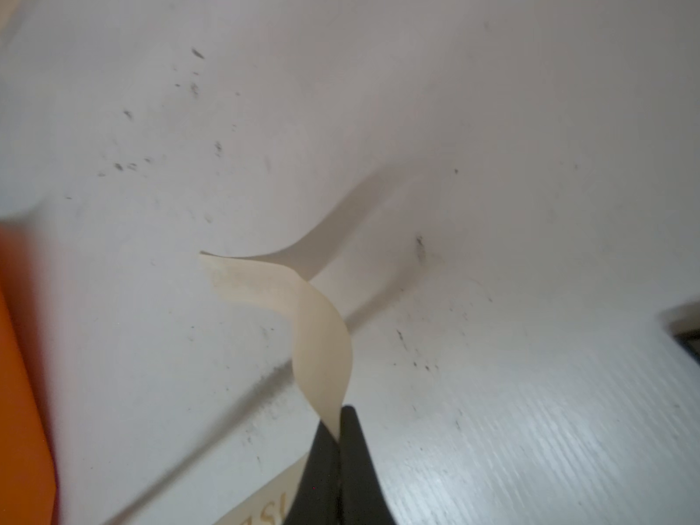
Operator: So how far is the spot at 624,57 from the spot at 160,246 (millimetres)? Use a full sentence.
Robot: The estimated distance from the spot at 160,246 to the spot at 624,57 is 265 mm.
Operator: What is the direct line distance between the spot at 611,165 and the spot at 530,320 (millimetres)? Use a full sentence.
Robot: The Euclidean distance from the spot at 611,165 to the spot at 530,320 measures 70 mm.
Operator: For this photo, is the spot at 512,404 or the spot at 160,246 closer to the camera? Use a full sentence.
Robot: Between the spot at 512,404 and the spot at 160,246, the lens is nearest to the spot at 512,404.
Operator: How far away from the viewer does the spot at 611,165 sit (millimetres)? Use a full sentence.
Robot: Relative to the camera, the spot at 611,165 sits at a depth of 128 mm.
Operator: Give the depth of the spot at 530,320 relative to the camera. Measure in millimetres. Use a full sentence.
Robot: The estimated depth of the spot at 530,320 from the camera is 135 mm.
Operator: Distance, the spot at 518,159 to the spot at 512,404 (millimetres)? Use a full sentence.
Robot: distance from the spot at 518,159 to the spot at 512,404 is roughly 104 mm
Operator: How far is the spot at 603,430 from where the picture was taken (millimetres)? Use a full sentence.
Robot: From the lens, the spot at 603,430 is about 126 mm away.
